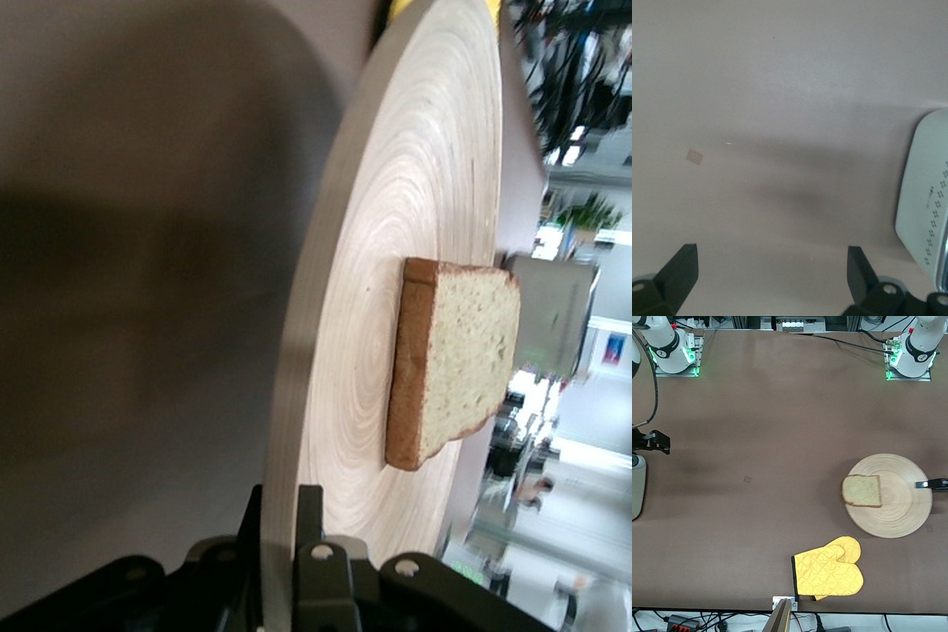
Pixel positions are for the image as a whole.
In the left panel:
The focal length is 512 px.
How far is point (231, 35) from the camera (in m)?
0.20
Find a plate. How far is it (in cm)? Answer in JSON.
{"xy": [356, 330], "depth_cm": 22.0}
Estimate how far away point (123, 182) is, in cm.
16.6
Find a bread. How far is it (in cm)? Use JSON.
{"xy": [455, 356], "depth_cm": 29.6}
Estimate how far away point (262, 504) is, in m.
0.12
